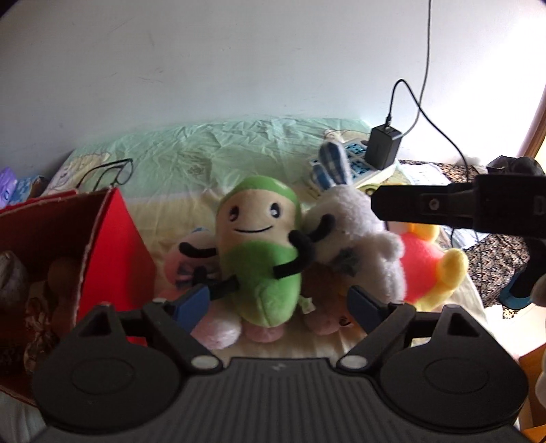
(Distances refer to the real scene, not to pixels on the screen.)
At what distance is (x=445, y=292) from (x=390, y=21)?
0.566 m

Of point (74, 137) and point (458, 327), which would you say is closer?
point (458, 327)

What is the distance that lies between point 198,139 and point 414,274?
1.512 ft

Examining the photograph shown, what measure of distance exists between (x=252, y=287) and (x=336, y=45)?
530 mm

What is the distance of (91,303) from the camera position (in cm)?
13.4

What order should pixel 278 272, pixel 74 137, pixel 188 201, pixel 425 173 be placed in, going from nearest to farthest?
pixel 278 272
pixel 188 201
pixel 74 137
pixel 425 173

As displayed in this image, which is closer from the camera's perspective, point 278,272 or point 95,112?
point 278,272

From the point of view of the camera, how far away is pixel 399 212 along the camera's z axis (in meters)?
0.109

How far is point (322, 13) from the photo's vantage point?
0.381m

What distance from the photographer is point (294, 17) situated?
384 mm

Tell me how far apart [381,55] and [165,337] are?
0.644m

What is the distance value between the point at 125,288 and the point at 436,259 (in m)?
0.302

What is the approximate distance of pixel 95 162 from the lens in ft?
1.402

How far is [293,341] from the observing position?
0.239 meters

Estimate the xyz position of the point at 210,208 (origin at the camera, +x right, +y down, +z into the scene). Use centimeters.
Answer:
(-10.4, -2.7, 35.7)

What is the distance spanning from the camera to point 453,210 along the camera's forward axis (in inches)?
3.03

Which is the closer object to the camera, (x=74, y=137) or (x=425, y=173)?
(x=74, y=137)

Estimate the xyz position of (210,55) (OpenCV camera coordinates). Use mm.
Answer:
(-146, -353, 422)

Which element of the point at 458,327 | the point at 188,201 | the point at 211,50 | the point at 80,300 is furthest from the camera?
the point at 211,50

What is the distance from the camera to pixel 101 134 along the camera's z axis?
1.587 feet

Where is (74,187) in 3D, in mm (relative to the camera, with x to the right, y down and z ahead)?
(-412, -79, 376)

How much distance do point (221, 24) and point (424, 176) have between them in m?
0.644

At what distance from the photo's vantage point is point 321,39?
0.427 metres
